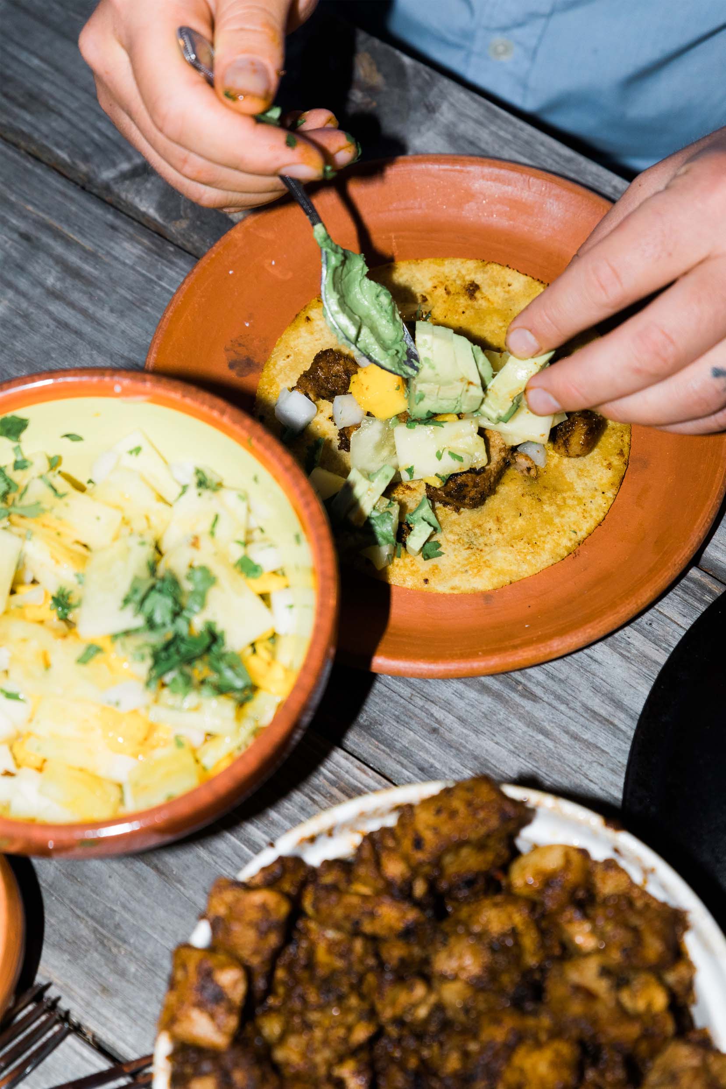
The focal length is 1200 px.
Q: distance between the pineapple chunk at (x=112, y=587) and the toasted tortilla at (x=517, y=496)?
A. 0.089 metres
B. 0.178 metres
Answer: B. 0.178 metres
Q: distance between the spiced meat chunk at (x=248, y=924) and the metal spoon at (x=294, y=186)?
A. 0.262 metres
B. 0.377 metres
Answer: A. 0.262 metres
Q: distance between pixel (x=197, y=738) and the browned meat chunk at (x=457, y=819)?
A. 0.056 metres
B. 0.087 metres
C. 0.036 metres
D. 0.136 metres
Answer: B. 0.087 metres
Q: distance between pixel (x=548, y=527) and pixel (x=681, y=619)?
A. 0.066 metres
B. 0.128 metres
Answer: A. 0.066 metres
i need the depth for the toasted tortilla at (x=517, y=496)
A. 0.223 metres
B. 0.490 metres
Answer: B. 0.490 metres
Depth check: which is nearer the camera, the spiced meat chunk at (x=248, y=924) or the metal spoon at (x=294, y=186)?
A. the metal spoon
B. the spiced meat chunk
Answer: B. the spiced meat chunk
